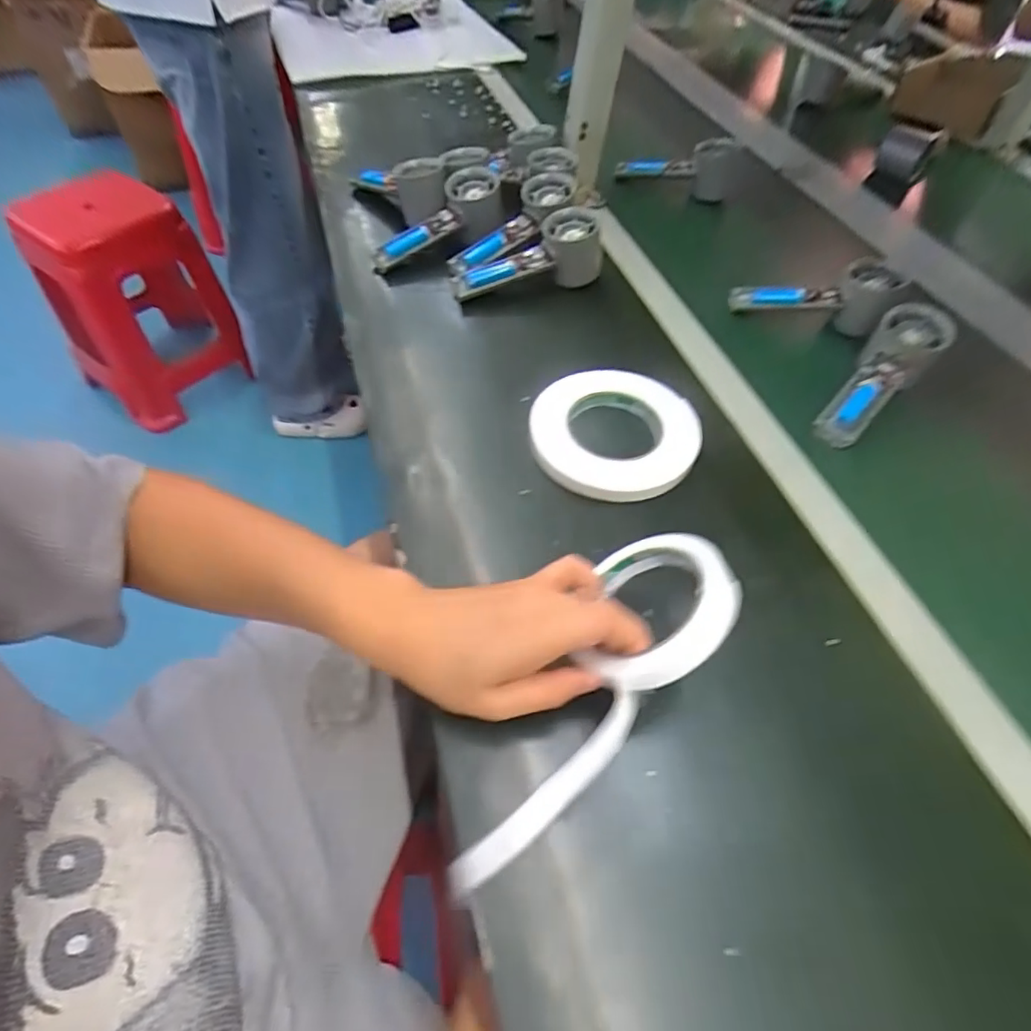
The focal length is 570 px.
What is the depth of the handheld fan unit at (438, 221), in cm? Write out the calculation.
Edge pixels: (373, 259), (502, 202)
True size ≈ 15.6 cm
Size in pixels = √((502 − 373)² + (259 − 202)²) = 141 px
Depth = focal length × true size / size in pixels = 570 × 15.6 / 141 = 63.1 cm
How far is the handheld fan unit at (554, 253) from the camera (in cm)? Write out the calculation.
Edge pixels: (451, 279), (602, 260)
True size ≈ 16.0 cm
Size in pixels = √((602 − 451)² + (279 − 260)²) = 152 px
Depth = focal length × true size / size in pixels = 570 × 16.0 / 152 = 60.0 cm
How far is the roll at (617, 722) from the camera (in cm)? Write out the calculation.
Edge pixels: (731, 569), (448, 868)
True size ≈ 22.8 cm
Size in pixels = √((731 − 448)² + (868 − 569)²) = 412 px
Depth = focal length × true size / size in pixels = 570 × 22.8 / 412 = 31.5 cm
